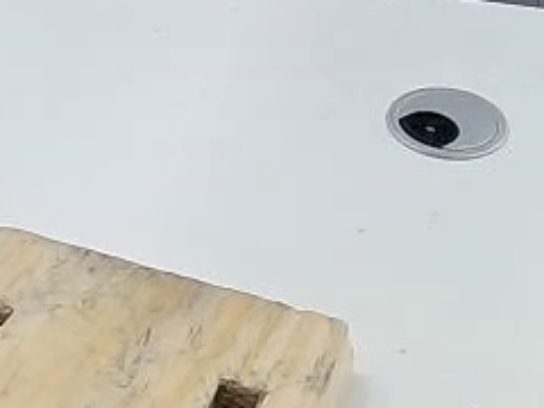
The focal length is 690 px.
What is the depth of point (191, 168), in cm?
31.5
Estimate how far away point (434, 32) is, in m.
0.404
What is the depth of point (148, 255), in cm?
27.4
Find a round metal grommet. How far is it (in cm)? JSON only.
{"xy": [445, 123], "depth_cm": 33.7}
